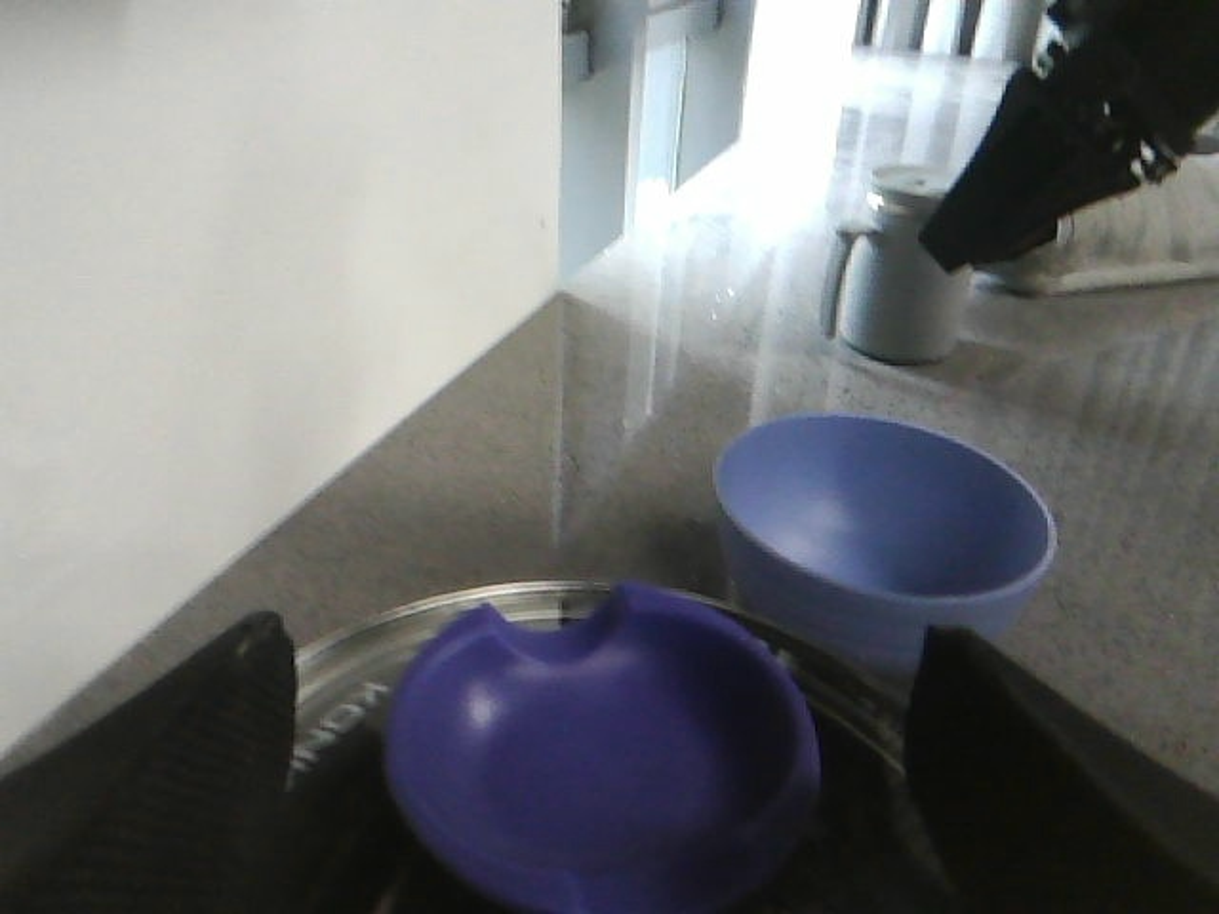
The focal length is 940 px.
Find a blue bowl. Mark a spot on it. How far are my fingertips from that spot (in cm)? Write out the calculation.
Where the fingertips would meet: at (607, 686), depth ≈ 11.6 cm
Blue bowl: at (869, 532), depth ≈ 47.9 cm
Ahead = object depth − fingertip depth = 47.9 − 11.6 = 36.3 cm
Right of the fingertips ≈ 13.2 cm
Down from the fingertips ≈ 2.5 cm
Total distance = √(ahead² + right² + down²) = √(36.3² + 13.2² + 2.5²) = 38.7 cm
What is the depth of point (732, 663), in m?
0.147
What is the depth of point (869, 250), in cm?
67.3
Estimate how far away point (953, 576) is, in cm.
46.3
